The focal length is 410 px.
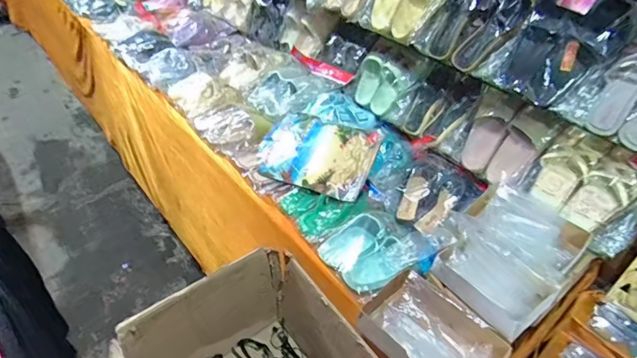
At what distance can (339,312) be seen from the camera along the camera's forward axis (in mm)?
808

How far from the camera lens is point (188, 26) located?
1677mm

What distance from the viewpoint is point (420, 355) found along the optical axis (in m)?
0.714

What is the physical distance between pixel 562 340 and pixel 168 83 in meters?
1.362

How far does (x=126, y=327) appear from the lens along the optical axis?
29.95 inches

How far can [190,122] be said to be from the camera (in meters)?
1.286

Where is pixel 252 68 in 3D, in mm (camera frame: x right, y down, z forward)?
(-235, -395, 1456)

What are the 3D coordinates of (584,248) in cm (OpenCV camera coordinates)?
(57.4, 15.1, 86.9)

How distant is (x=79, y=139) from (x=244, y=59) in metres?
1.256

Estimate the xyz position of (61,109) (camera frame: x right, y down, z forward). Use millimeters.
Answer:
(-1497, -407, 2390)

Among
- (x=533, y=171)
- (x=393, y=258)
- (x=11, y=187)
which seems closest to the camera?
(x=393, y=258)

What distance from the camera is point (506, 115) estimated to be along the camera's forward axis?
1009 mm

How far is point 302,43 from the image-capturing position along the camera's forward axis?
1437 millimetres

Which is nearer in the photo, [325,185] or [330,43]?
[325,185]

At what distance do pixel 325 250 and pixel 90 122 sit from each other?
6.382ft

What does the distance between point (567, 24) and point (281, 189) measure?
2.436ft

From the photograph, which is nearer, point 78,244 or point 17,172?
point 78,244

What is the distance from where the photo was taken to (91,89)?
214.6 centimetres

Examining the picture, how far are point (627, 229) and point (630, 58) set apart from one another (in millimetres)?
349

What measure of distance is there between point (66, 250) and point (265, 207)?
109.1 cm

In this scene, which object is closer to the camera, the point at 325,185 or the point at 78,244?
the point at 325,185

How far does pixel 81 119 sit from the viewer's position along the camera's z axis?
91.46 inches

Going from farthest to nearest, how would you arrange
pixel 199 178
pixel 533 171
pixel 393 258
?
pixel 199 178
pixel 533 171
pixel 393 258
